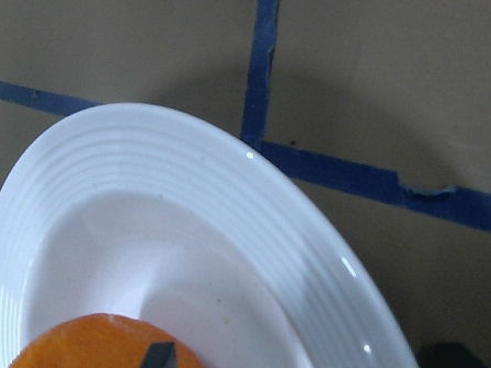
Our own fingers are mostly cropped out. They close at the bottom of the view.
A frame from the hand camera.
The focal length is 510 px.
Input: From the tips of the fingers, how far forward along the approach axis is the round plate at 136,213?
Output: 2.3 centimetres
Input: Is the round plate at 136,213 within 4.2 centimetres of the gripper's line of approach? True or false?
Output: False
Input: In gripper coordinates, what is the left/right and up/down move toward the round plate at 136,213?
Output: Left by 5.8 centimetres and up by 4.4 centimetres
